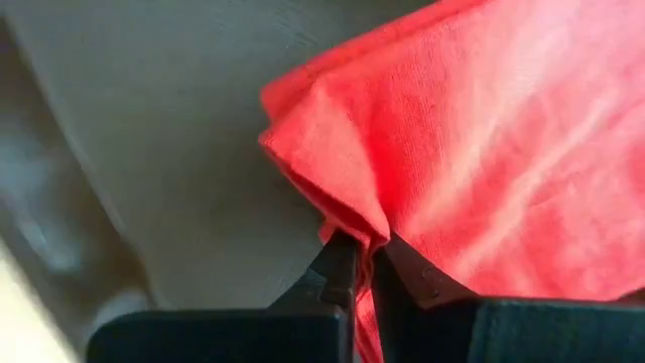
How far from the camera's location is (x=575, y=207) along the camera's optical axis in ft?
0.38

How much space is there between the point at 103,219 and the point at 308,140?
8.1 centimetres

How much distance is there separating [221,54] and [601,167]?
137mm

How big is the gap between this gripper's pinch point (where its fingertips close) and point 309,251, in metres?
0.03

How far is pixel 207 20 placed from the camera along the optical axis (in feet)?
0.34

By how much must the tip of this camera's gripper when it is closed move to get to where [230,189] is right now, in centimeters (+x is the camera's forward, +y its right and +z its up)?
(0.8, -4.6, 1.6)

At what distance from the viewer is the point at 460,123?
10.0 centimetres

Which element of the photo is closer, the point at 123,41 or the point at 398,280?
the point at 398,280

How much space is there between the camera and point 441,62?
0.09 m

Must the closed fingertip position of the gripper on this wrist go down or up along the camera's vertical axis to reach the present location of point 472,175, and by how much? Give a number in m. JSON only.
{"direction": "up", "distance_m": 0.021}

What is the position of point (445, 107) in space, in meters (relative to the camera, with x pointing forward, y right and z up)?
(0.097, 0.035, 0.022)

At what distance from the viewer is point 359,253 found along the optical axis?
0.279 ft

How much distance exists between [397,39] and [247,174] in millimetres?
66

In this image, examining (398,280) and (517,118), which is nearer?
(398,280)

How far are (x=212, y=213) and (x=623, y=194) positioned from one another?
5.81 inches

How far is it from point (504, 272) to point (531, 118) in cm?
5.4

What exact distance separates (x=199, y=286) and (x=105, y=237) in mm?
37

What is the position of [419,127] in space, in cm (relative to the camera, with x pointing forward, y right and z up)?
(9.7, 2.7, 1.6)

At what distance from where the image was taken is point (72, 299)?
104mm

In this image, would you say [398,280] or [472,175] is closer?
[398,280]

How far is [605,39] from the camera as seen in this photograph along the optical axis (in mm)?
103

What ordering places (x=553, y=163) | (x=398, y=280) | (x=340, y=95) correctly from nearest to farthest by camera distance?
(x=398, y=280), (x=340, y=95), (x=553, y=163)

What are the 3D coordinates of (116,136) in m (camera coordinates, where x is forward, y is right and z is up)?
(0.110, -0.072, 0.016)

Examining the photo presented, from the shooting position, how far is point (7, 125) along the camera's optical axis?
0.313 feet

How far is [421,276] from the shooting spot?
6.8cm

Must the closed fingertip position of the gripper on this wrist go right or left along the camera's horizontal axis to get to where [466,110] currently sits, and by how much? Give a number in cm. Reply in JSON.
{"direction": "right", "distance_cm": 3.2}

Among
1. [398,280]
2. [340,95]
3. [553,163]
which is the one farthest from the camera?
[553,163]
